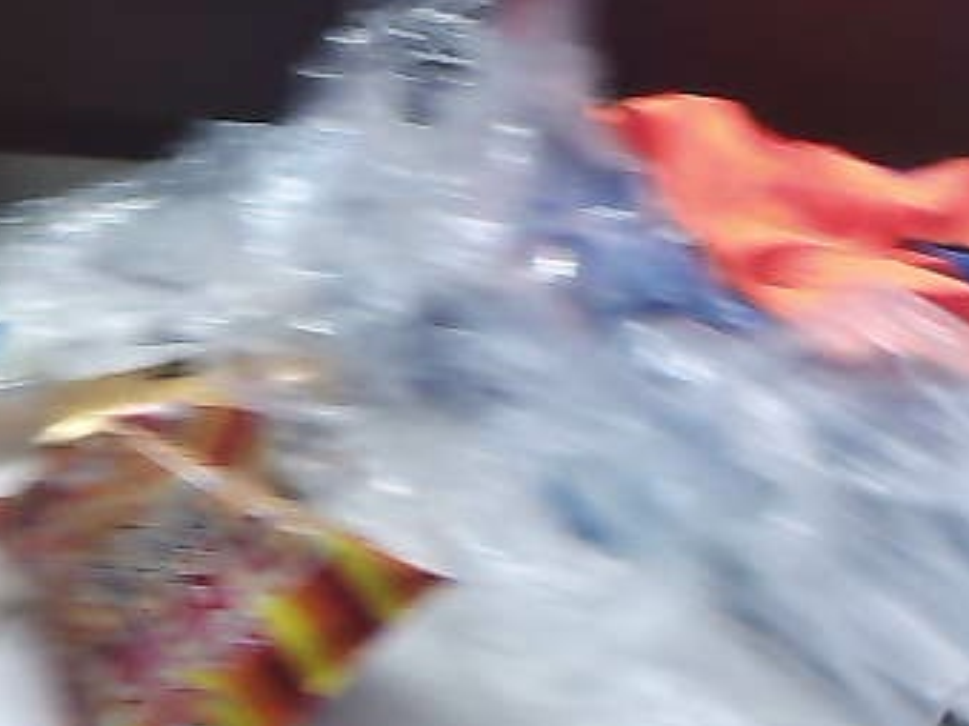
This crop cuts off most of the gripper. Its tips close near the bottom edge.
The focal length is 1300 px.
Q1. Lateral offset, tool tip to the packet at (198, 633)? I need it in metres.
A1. 0.120 m left, approximately.

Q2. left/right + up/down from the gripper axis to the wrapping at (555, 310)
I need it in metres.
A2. You'd move 0.007 m right and 0.196 m down.

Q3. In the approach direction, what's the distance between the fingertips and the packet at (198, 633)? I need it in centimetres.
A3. 25.6 cm or so.

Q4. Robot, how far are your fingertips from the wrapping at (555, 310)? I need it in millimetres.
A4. About 379 mm from the wrapping at (555, 310).

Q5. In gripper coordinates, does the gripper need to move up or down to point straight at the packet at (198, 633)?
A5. The gripper should go down.

